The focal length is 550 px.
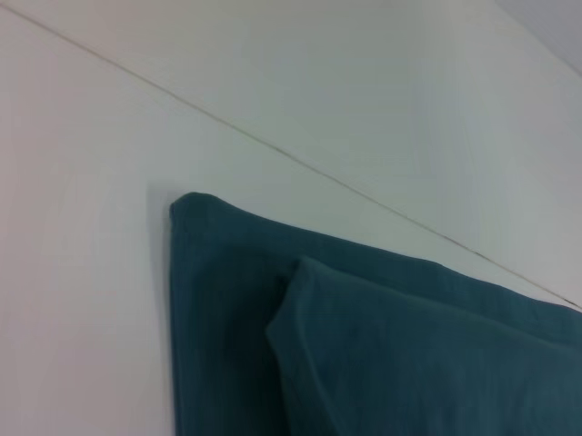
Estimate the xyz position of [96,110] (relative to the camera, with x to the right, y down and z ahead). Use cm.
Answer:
(-8.6, -5.1, 25.4)

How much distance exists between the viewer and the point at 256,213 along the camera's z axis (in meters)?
0.280

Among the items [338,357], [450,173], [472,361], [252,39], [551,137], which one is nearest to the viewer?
[338,357]

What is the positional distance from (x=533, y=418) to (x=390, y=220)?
0.141 m

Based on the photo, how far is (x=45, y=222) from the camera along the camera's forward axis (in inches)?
8.23

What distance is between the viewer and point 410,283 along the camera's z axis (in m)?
0.324

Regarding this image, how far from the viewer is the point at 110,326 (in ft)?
0.662

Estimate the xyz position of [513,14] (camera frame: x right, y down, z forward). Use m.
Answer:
(0.353, -0.321, 0.867)

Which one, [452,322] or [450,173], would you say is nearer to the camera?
[452,322]

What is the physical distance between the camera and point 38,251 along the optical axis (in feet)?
0.660

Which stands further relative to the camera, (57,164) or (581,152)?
(581,152)

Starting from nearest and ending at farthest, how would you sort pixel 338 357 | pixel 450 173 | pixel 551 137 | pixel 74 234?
pixel 74 234, pixel 338 357, pixel 450 173, pixel 551 137

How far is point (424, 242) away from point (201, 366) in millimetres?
197

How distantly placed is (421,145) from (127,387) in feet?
1.036

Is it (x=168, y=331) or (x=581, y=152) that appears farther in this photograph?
(x=581, y=152)

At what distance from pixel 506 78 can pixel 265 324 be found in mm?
564

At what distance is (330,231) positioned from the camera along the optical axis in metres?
0.309

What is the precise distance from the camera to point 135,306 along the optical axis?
0.696ft

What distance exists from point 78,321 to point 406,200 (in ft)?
0.803

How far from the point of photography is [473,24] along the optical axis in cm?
71.9

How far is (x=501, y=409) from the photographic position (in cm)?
30.7

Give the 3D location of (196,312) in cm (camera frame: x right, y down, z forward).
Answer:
(-3.5, 3.7, 22.4)

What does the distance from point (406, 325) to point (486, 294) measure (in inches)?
4.08
